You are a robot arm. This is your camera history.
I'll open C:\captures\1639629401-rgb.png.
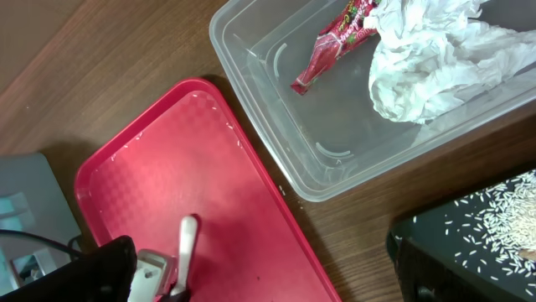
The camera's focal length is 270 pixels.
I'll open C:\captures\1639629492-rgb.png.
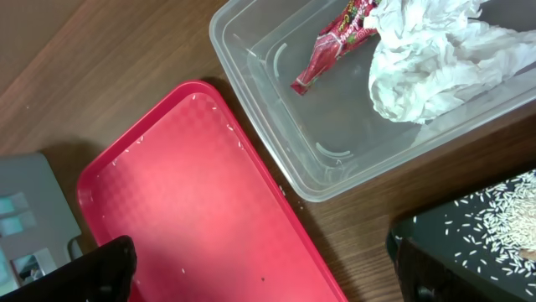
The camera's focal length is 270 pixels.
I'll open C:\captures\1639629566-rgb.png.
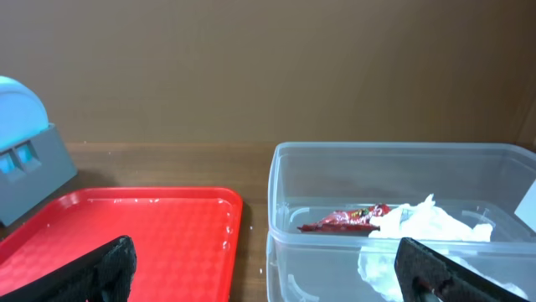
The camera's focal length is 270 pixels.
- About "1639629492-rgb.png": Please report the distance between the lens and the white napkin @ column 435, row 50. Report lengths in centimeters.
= 25.3
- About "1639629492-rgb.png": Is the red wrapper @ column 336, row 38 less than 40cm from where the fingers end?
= yep
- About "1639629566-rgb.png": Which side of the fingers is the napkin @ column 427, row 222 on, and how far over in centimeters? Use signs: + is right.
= +19.8
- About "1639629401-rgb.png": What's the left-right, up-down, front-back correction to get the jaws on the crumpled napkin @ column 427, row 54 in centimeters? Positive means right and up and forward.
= (+15.2, +4.7, +19.9)
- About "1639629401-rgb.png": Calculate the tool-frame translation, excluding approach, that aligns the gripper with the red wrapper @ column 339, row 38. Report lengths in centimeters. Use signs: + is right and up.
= (+7.5, +6.0)
